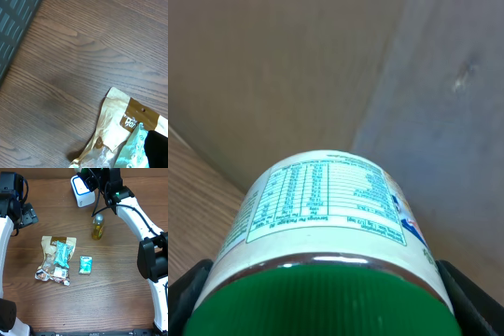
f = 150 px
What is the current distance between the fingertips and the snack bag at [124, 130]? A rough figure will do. Approximately 219 mm.
